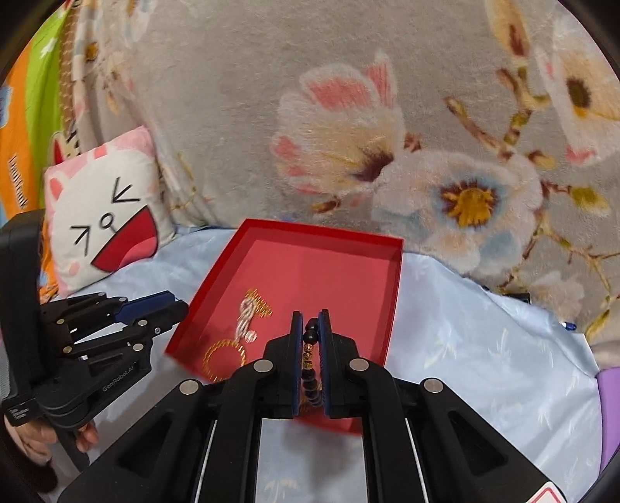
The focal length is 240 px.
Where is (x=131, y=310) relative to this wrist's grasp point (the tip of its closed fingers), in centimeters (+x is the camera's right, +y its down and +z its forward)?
(-14.2, 0.3, 1.7)

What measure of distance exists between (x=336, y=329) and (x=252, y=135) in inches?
11.15

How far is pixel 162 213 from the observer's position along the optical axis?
490mm

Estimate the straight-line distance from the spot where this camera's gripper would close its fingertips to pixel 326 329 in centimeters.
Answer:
3.0

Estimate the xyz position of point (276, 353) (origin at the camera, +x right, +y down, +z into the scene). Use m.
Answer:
(-0.013, 0.035, 0.085)

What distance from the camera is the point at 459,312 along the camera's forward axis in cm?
25.6

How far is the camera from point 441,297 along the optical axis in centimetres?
27.2

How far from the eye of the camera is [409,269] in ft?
1.03

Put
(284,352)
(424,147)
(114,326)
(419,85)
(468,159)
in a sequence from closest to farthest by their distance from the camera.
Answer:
(284,352) < (419,85) < (468,159) < (424,147) < (114,326)

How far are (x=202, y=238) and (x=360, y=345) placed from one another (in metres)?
0.37

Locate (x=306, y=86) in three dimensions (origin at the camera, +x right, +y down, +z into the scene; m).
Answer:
(-0.005, -0.187, 0.210)

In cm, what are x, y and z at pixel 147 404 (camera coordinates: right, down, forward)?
(-21.5, 19.0, 21.6)

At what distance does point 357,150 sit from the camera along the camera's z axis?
0.815 ft

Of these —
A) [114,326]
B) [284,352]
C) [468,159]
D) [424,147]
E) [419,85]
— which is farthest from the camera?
[114,326]

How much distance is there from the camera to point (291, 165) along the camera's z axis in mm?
310

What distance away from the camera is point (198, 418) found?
53 millimetres

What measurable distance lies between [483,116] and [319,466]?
1.225 ft

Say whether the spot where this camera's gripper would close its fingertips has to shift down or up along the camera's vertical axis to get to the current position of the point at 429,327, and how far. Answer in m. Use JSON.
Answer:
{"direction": "down", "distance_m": 0.045}

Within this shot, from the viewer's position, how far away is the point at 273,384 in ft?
0.23

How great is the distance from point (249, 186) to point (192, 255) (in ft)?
0.57

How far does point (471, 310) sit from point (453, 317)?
0.03 meters

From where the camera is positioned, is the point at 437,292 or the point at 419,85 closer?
the point at 419,85

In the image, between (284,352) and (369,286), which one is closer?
(284,352)

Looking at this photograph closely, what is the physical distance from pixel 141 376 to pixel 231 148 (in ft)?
1.09

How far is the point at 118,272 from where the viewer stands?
1.355 feet

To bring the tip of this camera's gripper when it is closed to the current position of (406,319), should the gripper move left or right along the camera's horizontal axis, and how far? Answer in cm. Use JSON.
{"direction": "right", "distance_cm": 11.7}

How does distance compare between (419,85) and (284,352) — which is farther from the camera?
(419,85)
